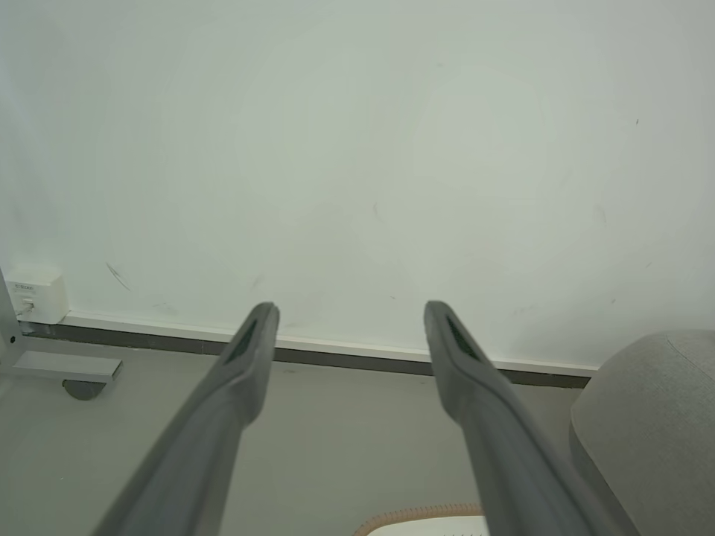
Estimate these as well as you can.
[INFO] front-most of the seat located at (684, 423), pixel (67, 137): seat located at (684, 423)
[INFO] closest between pixel (251, 238) and pixel (620, 305): pixel (251, 238)
[INFO] pixel (363, 482) depth value (centimeters): 59.4
[INFO] distance camera to pixel (112, 423) (centimeters): 58.7
[INFO] depth of pixel (447, 244) (centimeters): 70.3
